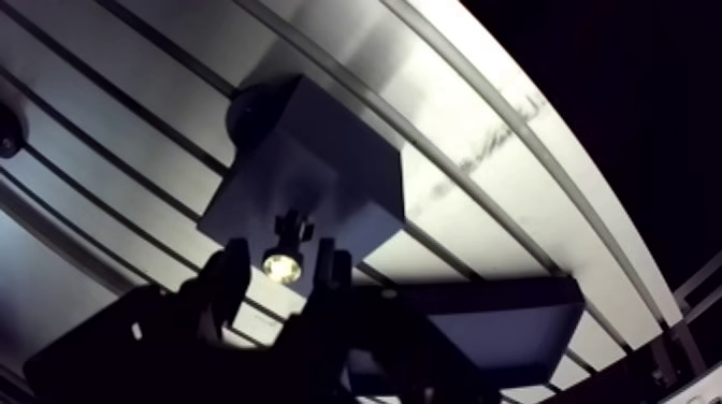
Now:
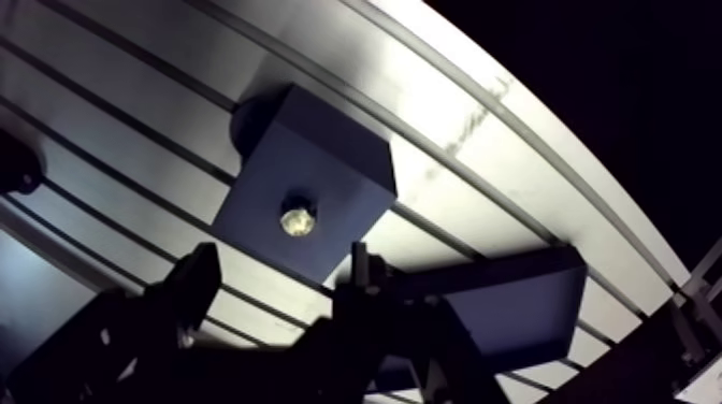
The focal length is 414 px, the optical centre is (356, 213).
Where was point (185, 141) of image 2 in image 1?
[177, 123]
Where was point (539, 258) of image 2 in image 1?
[538, 286]
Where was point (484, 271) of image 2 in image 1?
[479, 292]
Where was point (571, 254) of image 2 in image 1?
[570, 287]
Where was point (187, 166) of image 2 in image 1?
[177, 149]
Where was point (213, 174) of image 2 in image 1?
[204, 161]
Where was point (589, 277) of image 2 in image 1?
[585, 311]
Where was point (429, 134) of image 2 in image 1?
[444, 148]
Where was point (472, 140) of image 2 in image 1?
[490, 161]
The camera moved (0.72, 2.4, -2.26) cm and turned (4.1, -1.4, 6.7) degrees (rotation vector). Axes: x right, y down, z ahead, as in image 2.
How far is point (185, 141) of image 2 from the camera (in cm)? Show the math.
In image 1: (177, 123)
Lens distortion: too large to triangulate
Estimated depth ≈ 26.8 cm
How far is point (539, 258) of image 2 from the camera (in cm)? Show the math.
In image 1: (538, 286)
Lens distortion: too large to triangulate
Estimated depth ≈ 30.9 cm
